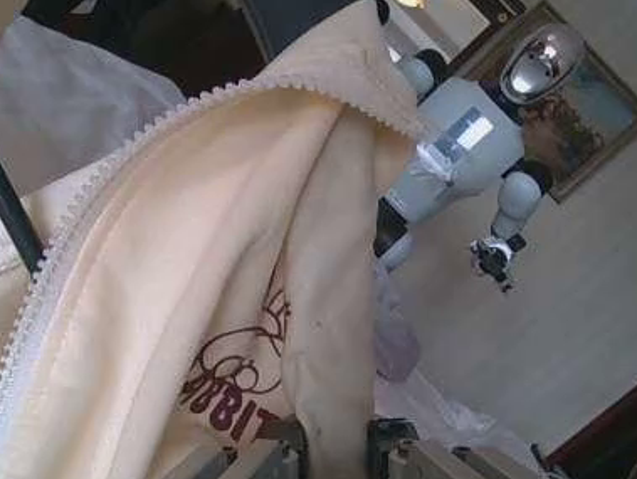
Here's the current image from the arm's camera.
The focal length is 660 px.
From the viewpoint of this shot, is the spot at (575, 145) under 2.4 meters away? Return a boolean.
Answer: False
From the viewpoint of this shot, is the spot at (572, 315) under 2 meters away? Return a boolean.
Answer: False
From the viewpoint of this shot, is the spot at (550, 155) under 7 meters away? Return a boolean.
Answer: True
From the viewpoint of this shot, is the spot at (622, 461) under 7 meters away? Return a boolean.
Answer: True
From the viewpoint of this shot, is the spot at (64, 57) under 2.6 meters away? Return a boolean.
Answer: True
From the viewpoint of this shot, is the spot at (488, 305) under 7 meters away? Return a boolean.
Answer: True
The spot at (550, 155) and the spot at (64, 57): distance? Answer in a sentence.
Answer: The vector from the spot at (550, 155) to the spot at (64, 57) has a length of 2.79 meters.
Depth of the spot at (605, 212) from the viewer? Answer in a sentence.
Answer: The depth of the spot at (605, 212) is 3.37 meters.
